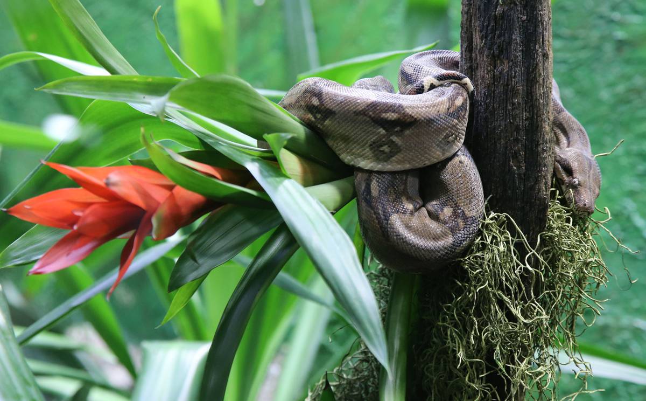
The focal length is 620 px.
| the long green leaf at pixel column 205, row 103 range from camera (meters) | 0.644 |
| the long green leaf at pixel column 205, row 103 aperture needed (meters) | 0.044 |
